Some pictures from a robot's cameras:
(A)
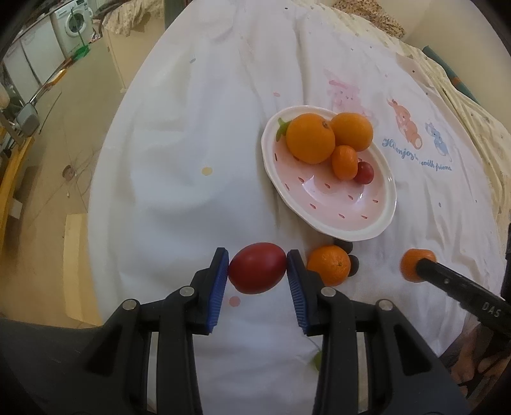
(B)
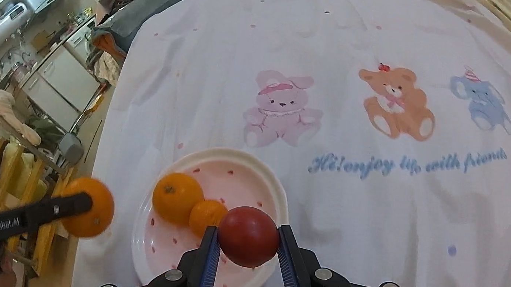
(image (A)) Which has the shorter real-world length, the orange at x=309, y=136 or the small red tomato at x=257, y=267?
small red tomato
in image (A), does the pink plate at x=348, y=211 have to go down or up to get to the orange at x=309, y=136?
up
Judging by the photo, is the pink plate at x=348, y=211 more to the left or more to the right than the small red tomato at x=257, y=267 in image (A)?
right
